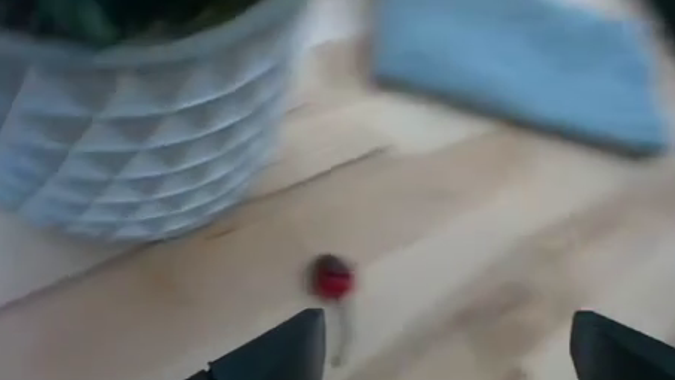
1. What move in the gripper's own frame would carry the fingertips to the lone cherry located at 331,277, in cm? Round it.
left: 5, down: 4, forward: 11
